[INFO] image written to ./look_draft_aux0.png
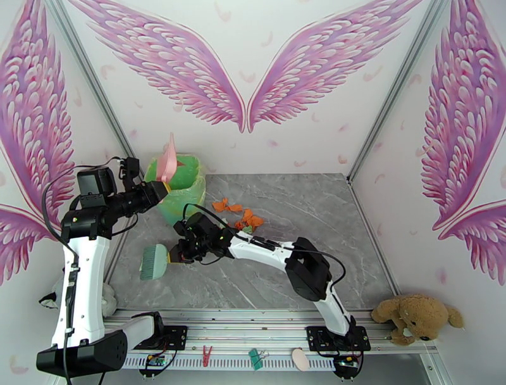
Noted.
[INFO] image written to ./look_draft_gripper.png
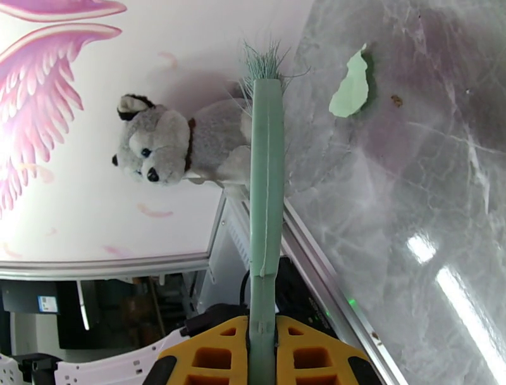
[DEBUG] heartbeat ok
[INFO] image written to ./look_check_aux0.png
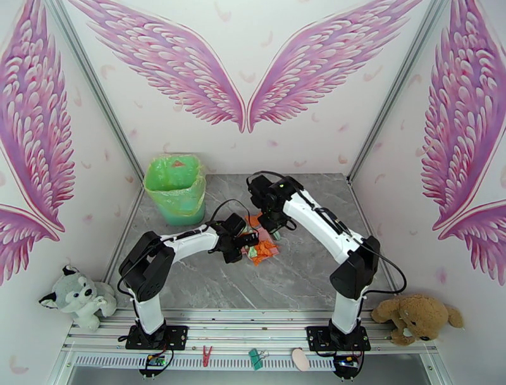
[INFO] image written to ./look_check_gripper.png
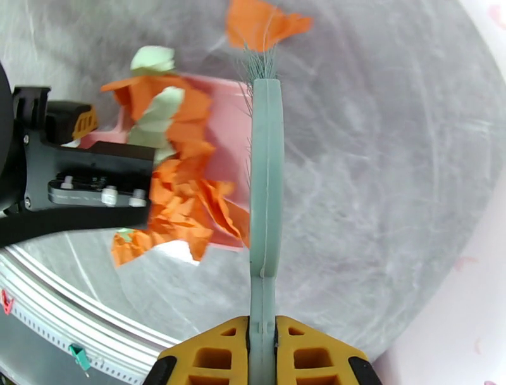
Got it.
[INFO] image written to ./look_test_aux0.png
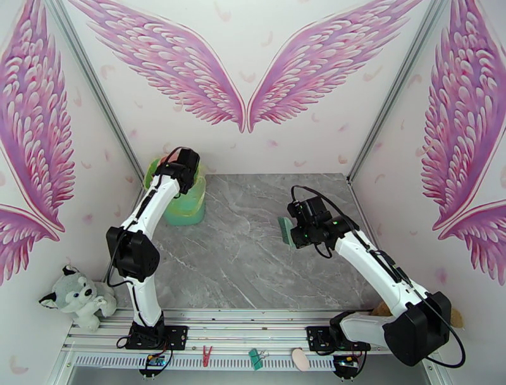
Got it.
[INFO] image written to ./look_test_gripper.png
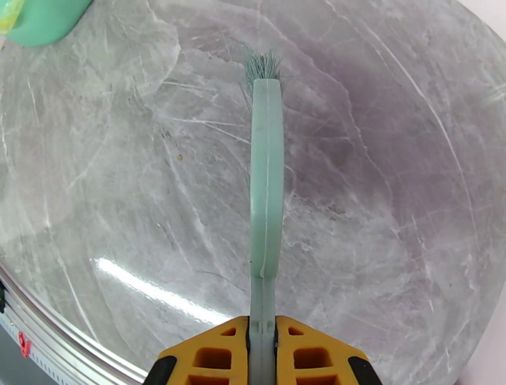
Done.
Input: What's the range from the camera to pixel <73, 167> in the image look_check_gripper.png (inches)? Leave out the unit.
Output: 4.6
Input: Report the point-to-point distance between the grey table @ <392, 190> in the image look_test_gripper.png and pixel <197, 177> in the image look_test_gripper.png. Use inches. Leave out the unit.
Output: 7.7
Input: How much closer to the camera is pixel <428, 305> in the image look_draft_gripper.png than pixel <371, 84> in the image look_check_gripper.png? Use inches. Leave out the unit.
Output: 3.7
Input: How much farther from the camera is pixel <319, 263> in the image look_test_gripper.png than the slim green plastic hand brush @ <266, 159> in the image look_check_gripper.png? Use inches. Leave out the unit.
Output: 6.7
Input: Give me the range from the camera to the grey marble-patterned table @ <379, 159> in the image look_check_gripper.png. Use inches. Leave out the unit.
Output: 11.6
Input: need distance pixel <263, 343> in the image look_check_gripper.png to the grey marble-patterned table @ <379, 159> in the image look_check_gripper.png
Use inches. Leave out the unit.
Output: 11.0
